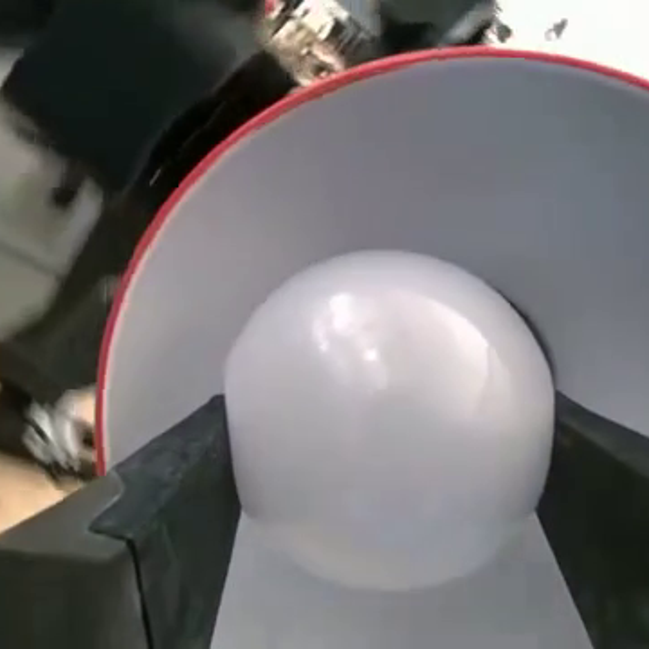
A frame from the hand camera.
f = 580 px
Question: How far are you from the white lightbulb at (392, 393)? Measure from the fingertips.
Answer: 2.0 cm.

